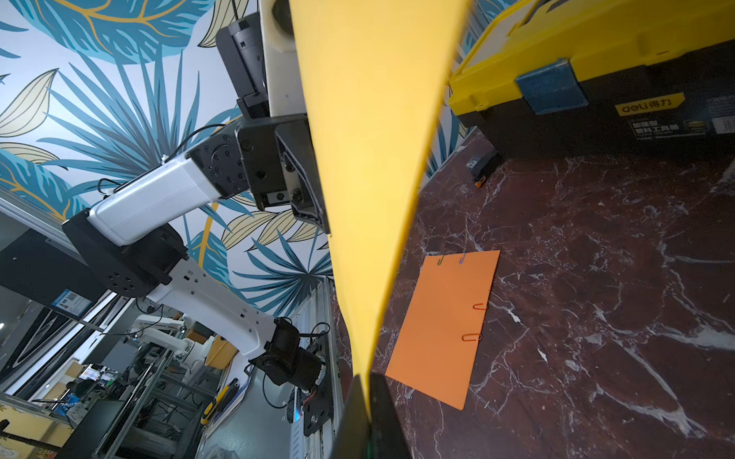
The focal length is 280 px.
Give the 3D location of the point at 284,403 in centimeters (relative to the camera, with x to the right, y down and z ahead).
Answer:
(-18.5, 36.1, 61.5)

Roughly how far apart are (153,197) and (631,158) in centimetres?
57.6

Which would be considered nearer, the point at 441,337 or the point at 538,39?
the point at 538,39

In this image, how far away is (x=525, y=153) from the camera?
0.471m

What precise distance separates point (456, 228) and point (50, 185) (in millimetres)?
912

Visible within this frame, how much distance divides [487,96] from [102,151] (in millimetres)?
811

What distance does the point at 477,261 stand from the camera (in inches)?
17.22

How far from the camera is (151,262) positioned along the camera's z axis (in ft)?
1.230

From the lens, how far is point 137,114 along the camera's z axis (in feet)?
2.019

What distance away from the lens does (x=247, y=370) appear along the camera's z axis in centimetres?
87.2

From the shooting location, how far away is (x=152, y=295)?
0.392 meters

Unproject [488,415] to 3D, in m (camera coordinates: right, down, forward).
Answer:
(0.132, 0.190, 0.304)

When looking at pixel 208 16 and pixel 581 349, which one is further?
pixel 208 16

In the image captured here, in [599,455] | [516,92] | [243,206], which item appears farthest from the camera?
[243,206]

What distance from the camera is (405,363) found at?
0.429 meters

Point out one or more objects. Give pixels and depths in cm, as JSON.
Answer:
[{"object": "orange sheet", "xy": [443, 325], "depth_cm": 41.9}, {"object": "yellow toolbox", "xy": [619, 51], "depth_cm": 25.0}]

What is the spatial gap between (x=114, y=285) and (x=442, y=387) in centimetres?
45.3

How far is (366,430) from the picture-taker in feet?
0.230
